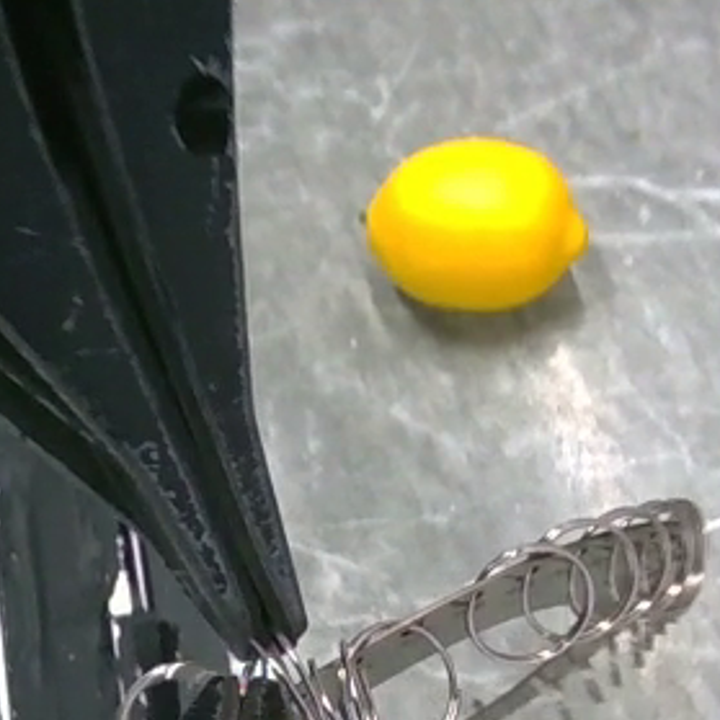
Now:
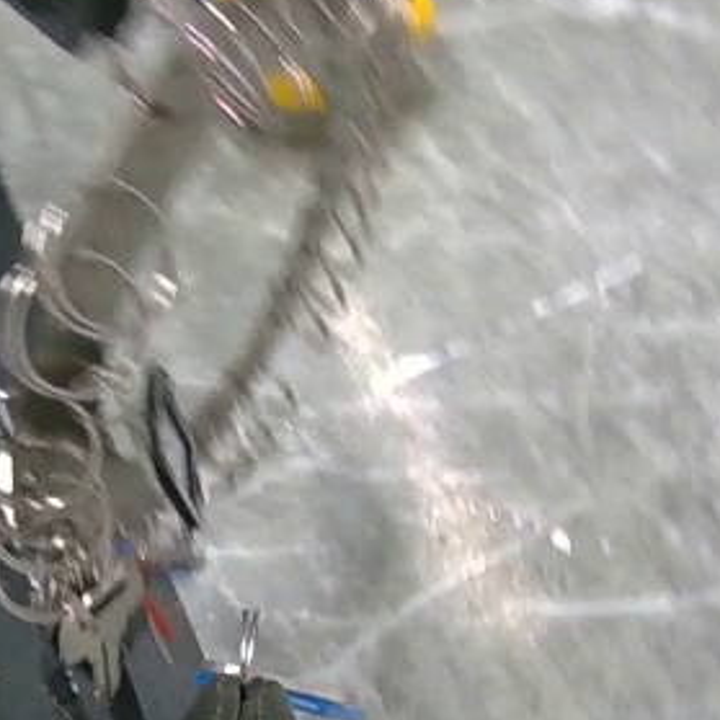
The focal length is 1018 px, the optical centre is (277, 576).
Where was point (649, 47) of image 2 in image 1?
out of view
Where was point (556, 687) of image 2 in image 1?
out of view
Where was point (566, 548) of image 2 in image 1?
out of view
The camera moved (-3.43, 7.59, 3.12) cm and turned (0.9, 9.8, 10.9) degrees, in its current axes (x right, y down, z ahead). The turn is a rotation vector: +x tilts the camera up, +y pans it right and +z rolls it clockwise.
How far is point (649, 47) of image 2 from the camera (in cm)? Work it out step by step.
Match in image 1: out of view, so can't triangulate
Estimated depth ≈ 41.0 cm
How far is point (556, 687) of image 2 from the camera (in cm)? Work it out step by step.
Match in image 1: out of view, so can't triangulate
Estimated depth ≈ 34.8 cm
